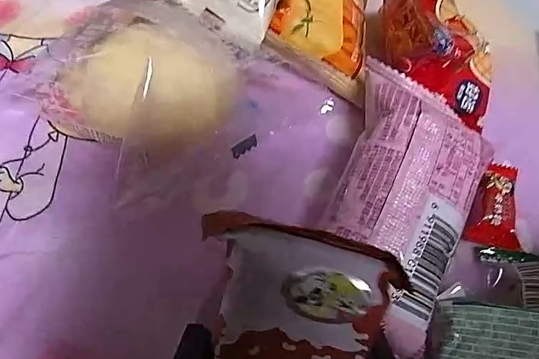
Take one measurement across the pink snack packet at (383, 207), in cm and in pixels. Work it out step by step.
Real span ≈ 4.4 cm
Edges: (335, 191), (459, 234)
Span in the image = sqrt((459 - 335)^2 + (234 - 191)^2) = 131 px
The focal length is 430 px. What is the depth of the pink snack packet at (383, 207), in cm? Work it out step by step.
Depth = focal length * real span / span in the image = 430 * 4.4 / 131 = 14.4 cm
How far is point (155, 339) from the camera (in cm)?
13.2
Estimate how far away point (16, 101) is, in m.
0.153
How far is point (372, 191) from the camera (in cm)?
13.3
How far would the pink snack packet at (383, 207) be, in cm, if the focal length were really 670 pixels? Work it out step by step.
Depth = focal length * real span / span in the image = 670 * 4.4 / 131 = 22.5 cm
